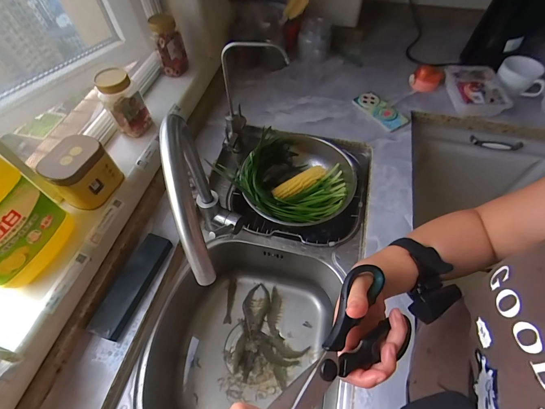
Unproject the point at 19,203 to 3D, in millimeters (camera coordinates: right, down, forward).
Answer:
(-372, -1, 423)

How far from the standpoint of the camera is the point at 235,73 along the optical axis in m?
0.908

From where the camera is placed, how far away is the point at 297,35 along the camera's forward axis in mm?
983

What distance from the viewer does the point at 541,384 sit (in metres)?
0.234

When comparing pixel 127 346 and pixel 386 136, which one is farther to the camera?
pixel 386 136

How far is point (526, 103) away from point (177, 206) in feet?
3.371

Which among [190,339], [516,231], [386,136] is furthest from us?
[386,136]

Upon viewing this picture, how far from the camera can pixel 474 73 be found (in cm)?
85.4

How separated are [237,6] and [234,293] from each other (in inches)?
33.70

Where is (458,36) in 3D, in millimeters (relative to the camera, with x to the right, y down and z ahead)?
(661, -598, 1023)

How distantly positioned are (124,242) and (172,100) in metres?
0.389

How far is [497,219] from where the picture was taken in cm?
36.7

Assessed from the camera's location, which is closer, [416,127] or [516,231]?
[516,231]

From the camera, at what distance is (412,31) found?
1.018m

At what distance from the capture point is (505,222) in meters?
0.359

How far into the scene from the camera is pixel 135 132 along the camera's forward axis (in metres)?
0.660

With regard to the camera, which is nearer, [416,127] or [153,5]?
[153,5]

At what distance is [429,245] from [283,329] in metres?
0.451

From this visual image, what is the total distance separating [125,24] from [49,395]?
2.756 ft

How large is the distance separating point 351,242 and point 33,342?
594mm

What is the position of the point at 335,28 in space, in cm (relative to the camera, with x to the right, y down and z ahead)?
(22.0, -61.5, 100.9)

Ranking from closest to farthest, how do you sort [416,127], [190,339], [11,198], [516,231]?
[516,231]
[11,198]
[190,339]
[416,127]

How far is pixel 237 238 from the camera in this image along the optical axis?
66.5cm
